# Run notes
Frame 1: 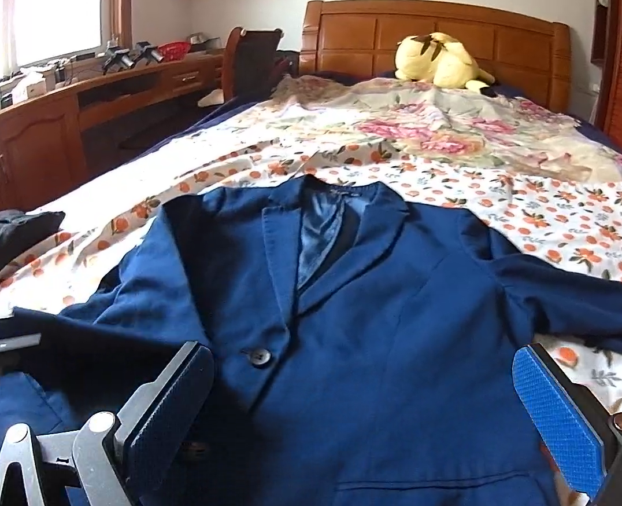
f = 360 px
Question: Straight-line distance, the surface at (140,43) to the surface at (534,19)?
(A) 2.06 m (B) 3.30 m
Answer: (A)

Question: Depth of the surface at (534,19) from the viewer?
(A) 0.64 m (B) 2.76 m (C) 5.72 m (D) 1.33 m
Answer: (D)

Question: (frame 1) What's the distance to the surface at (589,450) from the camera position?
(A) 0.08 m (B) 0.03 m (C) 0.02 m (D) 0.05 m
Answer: (D)

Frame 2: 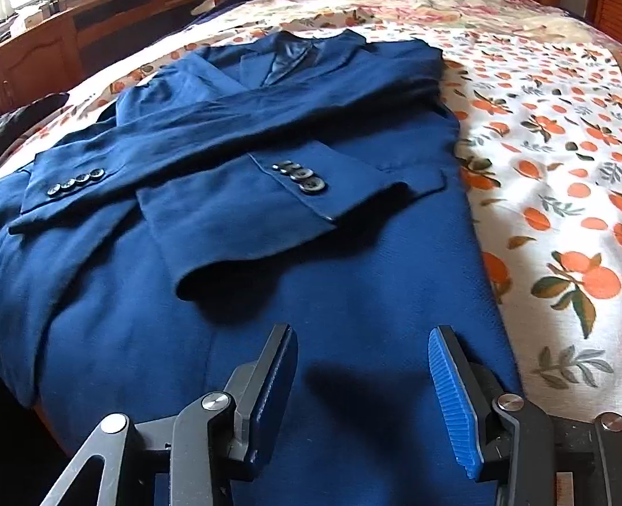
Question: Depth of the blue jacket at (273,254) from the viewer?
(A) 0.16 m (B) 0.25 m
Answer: (A)

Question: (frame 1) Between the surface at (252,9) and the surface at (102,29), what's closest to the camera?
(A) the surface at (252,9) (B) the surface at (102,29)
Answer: (B)

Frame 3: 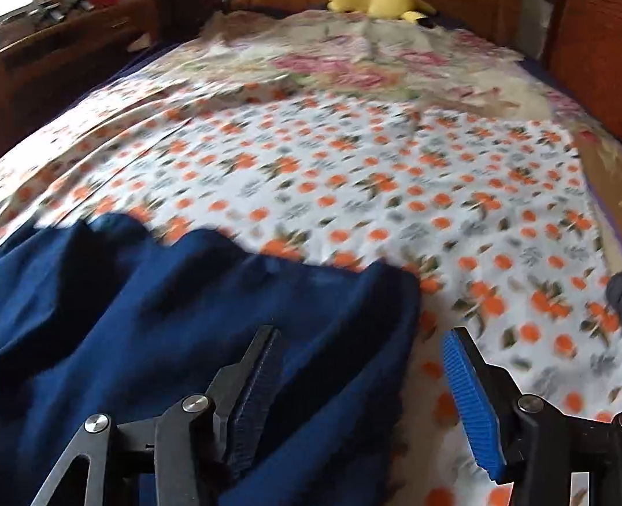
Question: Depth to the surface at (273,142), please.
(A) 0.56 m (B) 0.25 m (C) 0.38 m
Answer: (A)

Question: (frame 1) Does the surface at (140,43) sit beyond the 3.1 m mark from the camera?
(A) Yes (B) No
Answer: (B)

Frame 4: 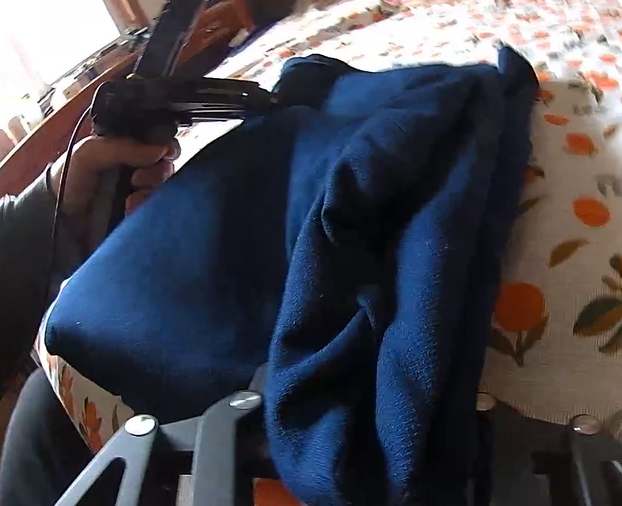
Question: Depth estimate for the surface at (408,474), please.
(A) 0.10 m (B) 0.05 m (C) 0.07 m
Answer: (C)

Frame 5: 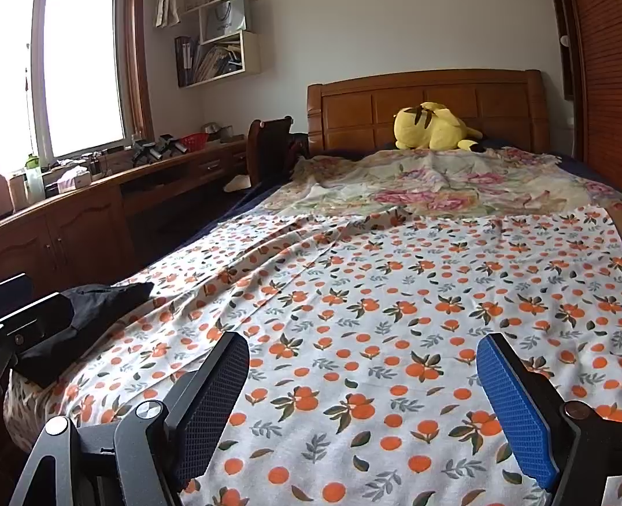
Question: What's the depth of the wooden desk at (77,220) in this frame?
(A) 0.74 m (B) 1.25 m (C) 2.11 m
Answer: (B)

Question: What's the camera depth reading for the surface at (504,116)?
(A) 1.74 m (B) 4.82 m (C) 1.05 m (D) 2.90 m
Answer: (A)

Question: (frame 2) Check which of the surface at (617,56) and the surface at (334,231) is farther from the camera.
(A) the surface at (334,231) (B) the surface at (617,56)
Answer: (B)

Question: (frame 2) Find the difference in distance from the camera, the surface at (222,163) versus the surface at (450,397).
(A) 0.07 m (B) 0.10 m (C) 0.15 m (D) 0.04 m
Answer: (C)

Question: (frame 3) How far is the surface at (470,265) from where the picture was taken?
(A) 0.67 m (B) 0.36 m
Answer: (B)

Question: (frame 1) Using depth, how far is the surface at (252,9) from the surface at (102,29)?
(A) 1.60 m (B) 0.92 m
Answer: (B)

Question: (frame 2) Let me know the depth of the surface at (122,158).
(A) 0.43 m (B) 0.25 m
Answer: (B)

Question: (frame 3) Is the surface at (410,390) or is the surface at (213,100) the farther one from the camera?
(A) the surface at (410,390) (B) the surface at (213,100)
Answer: (B)

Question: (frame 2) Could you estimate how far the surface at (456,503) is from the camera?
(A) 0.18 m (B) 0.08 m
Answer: (B)

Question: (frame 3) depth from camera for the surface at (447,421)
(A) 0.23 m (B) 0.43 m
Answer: (A)

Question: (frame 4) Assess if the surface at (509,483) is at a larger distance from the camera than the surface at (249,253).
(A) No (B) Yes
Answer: (A)

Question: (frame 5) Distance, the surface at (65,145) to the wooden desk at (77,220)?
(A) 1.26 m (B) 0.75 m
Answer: (B)

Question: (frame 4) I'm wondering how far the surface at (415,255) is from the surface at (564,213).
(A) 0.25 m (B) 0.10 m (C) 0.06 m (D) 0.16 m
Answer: (B)

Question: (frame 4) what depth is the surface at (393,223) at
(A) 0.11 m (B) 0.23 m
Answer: (A)

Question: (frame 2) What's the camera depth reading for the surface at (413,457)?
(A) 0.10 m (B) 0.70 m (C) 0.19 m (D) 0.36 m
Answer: (A)

